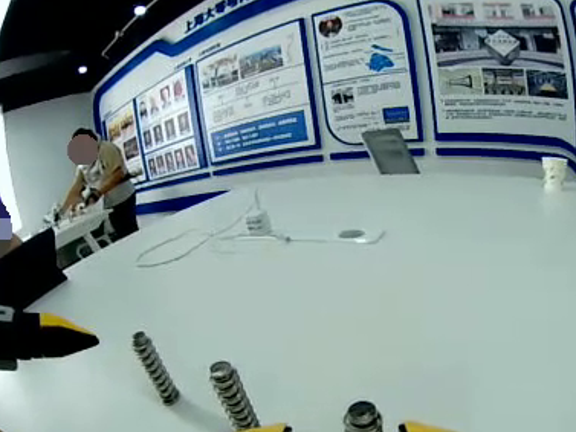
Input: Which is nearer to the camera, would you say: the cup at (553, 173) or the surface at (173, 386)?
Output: the surface at (173, 386)
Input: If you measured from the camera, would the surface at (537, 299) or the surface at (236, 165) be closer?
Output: the surface at (537, 299)
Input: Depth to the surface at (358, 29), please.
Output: 76.7 inches
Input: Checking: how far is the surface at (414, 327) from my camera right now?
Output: 9.1 inches
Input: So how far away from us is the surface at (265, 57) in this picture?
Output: 94.3 inches
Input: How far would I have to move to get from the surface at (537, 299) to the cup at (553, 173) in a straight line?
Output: 22.7 inches
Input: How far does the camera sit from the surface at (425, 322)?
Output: 9.2 inches
